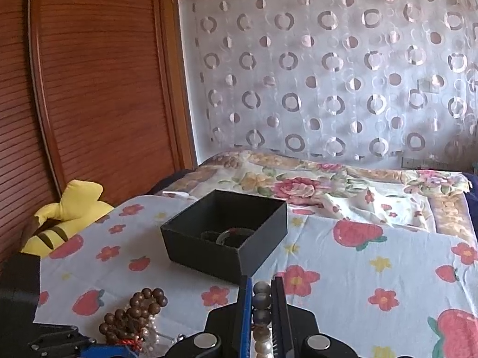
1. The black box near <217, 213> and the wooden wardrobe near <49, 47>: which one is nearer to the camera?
black box
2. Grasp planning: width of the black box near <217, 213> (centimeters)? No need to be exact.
16
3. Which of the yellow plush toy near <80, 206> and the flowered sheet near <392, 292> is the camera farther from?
yellow plush toy
